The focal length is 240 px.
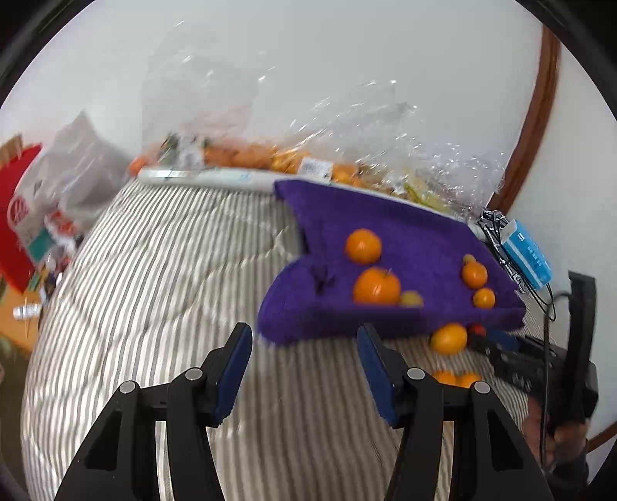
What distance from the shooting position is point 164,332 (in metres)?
0.162

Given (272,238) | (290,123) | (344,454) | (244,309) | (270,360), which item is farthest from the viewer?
(290,123)

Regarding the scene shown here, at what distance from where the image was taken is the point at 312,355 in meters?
0.179

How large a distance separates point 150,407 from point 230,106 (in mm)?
339

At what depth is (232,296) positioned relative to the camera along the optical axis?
0.666 feet

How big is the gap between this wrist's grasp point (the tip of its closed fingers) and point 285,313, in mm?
42

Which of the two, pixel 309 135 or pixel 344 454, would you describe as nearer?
pixel 344 454

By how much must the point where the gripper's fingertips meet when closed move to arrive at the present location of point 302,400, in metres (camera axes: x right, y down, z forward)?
(-0.001, 0.061, 0.021)

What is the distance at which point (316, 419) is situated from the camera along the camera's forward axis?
0.143m

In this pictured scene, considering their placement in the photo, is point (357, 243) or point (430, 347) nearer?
point (430, 347)

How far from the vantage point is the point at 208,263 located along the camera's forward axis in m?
0.222

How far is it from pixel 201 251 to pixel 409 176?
37.0cm

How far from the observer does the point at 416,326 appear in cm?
19.5

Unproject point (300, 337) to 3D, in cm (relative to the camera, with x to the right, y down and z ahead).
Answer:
(-0.3, 5.5, 18.1)

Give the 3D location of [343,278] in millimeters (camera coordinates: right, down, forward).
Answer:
(39, 11, 240)

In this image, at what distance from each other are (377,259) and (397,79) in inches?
15.66

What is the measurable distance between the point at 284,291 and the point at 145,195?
0.274 m

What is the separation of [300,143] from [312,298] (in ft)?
1.049

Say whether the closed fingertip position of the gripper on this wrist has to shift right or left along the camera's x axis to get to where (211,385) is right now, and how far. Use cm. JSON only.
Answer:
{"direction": "left", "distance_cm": 3.2}

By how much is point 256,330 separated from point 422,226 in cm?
31.6

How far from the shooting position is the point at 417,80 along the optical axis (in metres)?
0.340

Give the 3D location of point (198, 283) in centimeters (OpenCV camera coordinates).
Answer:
(-9.8, 1.5, 20.5)

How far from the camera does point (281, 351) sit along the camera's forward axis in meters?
0.177

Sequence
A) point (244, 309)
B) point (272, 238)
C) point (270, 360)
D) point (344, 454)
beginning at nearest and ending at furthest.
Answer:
point (344, 454), point (270, 360), point (244, 309), point (272, 238)

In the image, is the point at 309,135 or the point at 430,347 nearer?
the point at 430,347

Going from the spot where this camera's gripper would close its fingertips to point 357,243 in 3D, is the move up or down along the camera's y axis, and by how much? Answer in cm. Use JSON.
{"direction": "up", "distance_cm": 6.0}

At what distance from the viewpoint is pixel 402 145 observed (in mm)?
390
